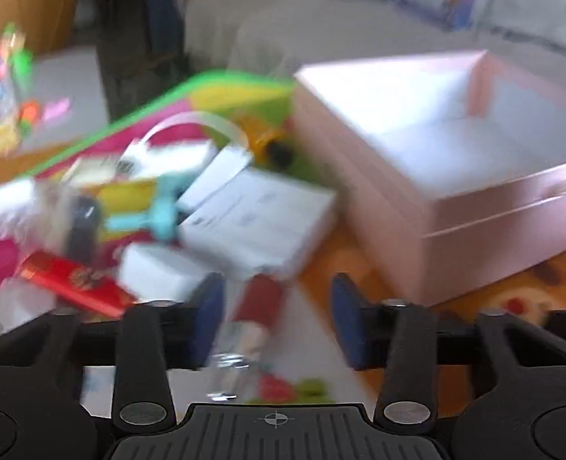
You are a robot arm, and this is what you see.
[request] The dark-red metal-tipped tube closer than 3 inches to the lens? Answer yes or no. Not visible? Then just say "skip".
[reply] No
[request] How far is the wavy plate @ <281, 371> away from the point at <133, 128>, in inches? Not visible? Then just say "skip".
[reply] skip
